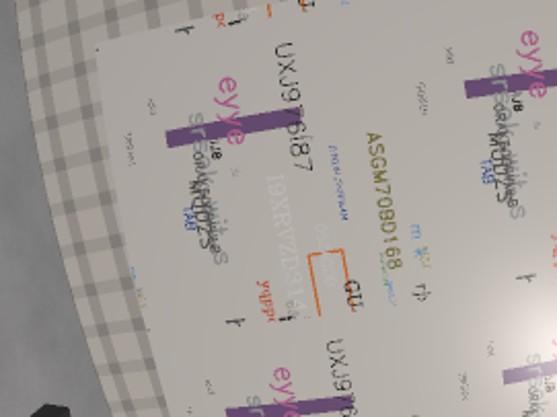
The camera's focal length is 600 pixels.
1. What is the distance between the camera and point (506, 335)?
21.6 centimeters
2. What's the camera depth reading for point (270, 395)?
23.5 centimeters
3. Say how far point (352, 206) is from point (321, 15).
7.1 centimeters
4. How far does point (352, 206) lie from the point of view of this shot?
21.9 centimeters
5. Estimate, in the real 3D scene, the distance from point (270, 395) to point (506, 335).
9.7 centimeters
